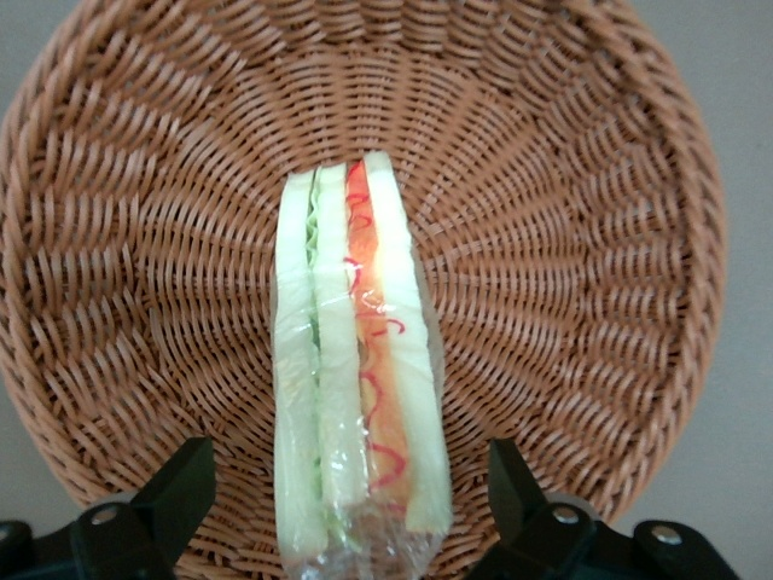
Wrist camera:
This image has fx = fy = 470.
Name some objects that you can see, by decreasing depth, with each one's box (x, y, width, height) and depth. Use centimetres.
brown wicker basket: [0, 0, 725, 578]; 22.2 cm
wrapped sandwich: [272, 152, 180, 426]; 12.5 cm

